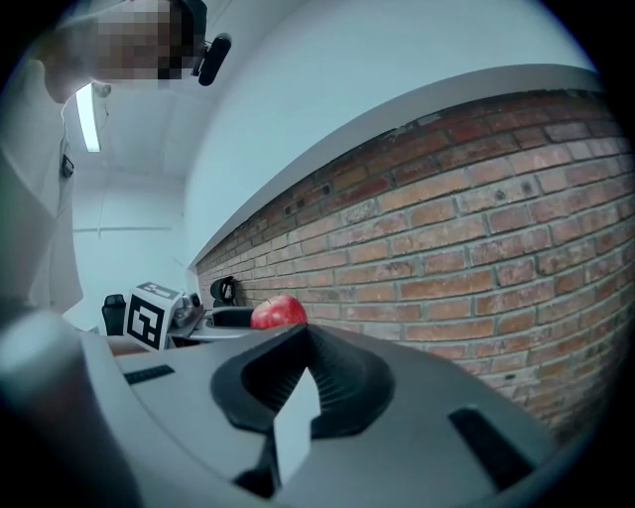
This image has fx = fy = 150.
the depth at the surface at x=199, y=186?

44 in.

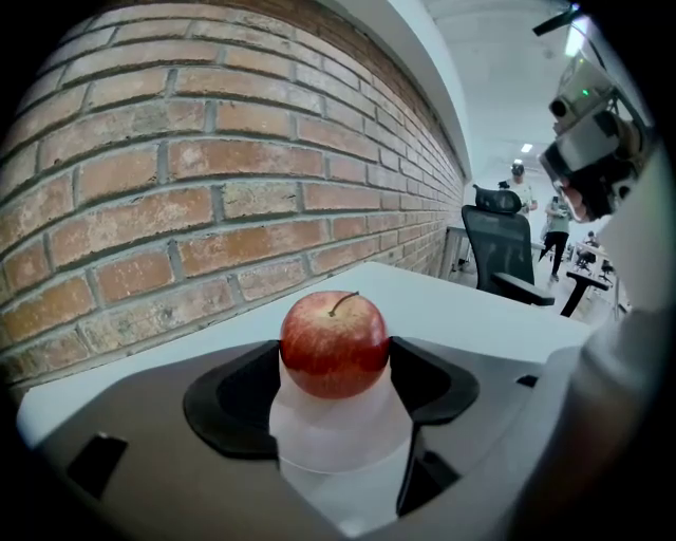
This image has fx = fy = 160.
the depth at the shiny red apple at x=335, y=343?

3 in.

